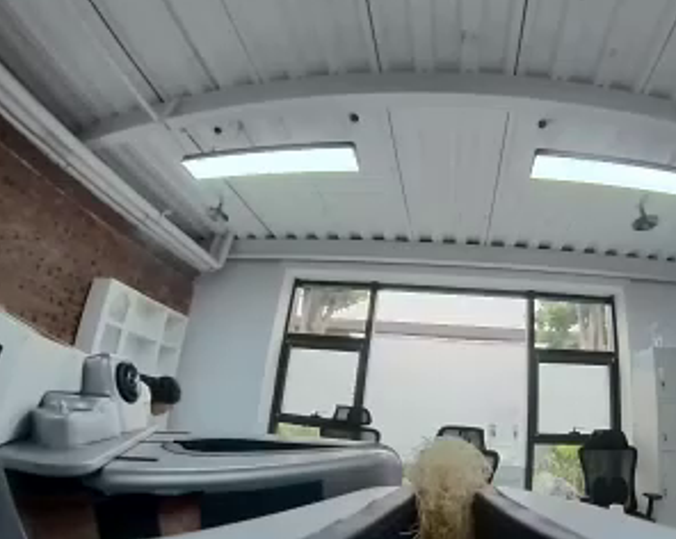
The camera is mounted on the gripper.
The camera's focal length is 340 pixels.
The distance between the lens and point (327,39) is 1.72 meters.
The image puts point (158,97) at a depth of 2.25 meters.
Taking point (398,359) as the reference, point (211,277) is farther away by 0.64 meters.
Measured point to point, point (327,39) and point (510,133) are 1.19 meters apart.
